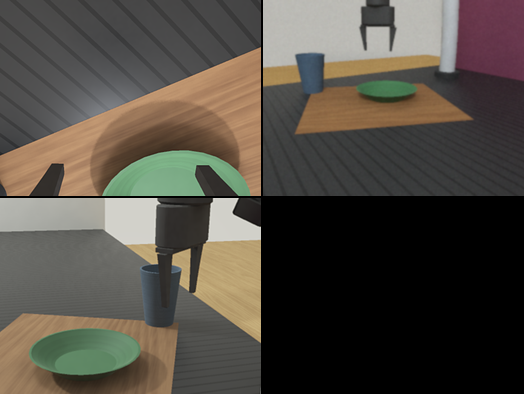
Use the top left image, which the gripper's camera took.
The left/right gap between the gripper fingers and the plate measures 5.0 centimeters right.
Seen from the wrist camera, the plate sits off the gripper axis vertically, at 9.8 centimeters down.
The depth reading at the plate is 24.7 centimeters.
